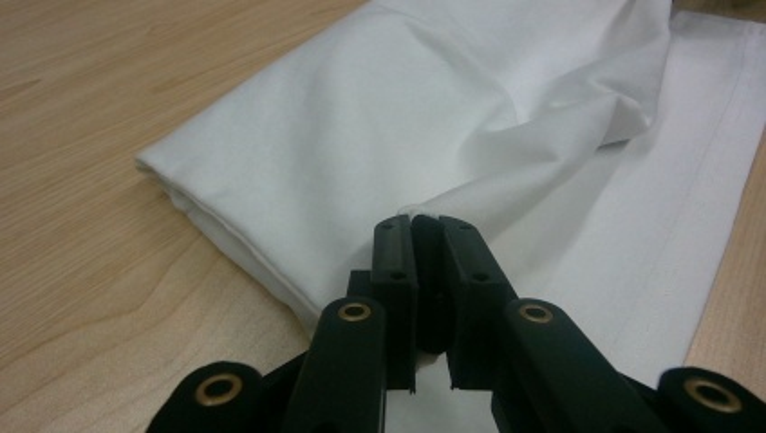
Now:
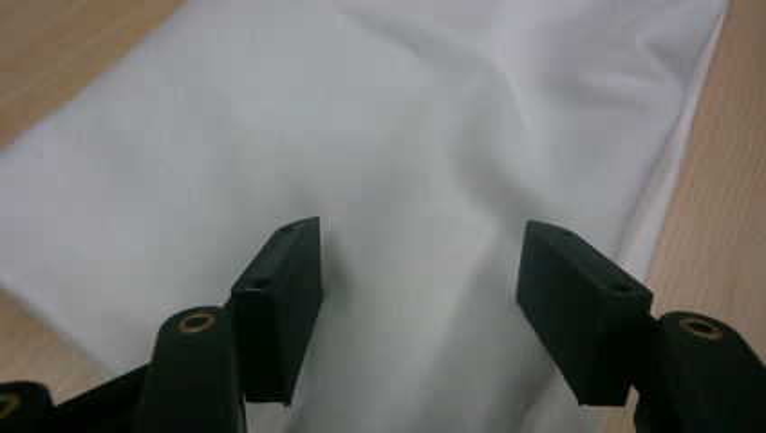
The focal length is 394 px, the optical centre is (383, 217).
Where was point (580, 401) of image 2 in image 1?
on the gripper
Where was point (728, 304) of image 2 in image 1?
out of view
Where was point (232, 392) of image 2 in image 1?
on the gripper
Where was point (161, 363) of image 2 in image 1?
on the gripper
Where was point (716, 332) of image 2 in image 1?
on the gripper
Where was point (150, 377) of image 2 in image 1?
on the gripper
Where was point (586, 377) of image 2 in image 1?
on the gripper
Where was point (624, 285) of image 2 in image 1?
on the gripper
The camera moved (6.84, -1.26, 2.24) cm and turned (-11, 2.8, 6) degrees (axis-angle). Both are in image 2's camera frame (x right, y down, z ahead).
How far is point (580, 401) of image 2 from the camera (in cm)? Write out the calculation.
In image 1: it moves with the camera, so can't triangulate
Estimated depth ~ 7.2 cm
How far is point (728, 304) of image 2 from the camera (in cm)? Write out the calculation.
In image 1: out of view, so can't triangulate
Estimated depth ~ 11.7 cm
